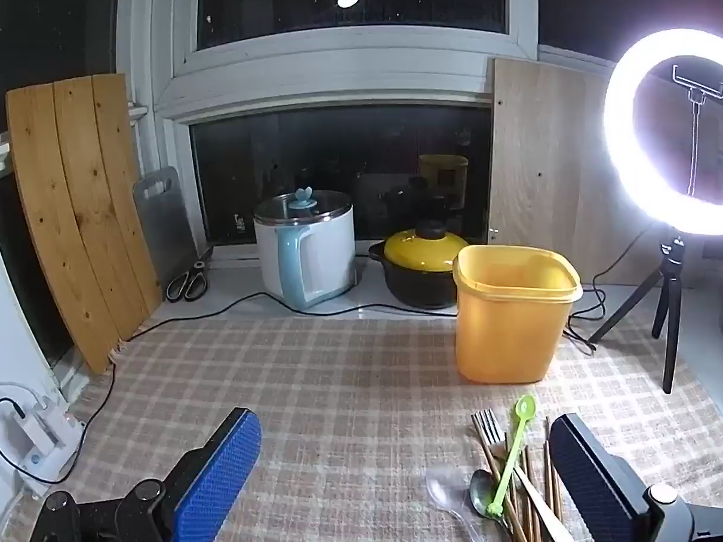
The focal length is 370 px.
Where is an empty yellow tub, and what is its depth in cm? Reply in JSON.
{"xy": [511, 311], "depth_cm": 37.7}
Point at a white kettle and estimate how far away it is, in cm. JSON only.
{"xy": [308, 252], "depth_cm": 54.0}
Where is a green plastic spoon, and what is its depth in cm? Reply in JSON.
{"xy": [514, 449], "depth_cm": 34.5}
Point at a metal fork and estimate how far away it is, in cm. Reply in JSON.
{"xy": [490, 428], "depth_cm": 38.5}
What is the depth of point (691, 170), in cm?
32.6
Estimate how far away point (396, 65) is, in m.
0.527
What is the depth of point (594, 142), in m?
0.557
